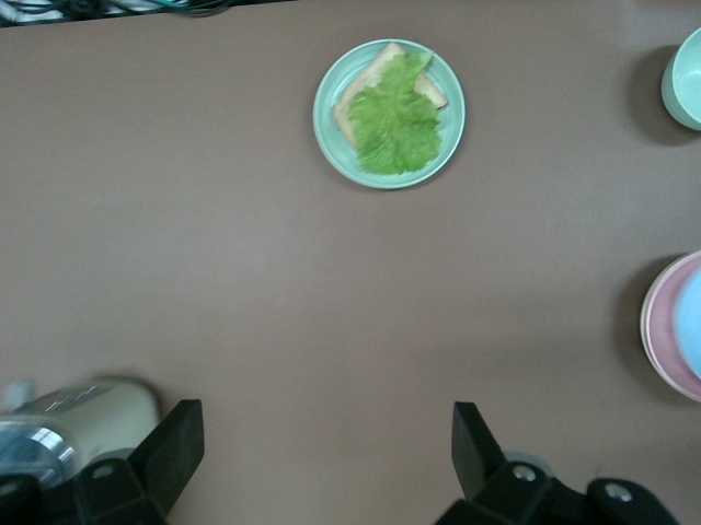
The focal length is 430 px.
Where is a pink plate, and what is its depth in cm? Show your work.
Pixel: (663, 352)
Edges: (670, 265), (670, 385)
Span in pixels = 385 - 265 = 120 px
Actual span ≈ 15.4 cm
Depth = focal length * actual span / span in pixels = 430 * 15.4 / 120 = 55.2 cm
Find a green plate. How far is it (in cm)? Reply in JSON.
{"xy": [336, 148], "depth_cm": 57.2}
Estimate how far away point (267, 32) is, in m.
0.589
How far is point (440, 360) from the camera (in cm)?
58.1
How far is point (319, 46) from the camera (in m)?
0.586
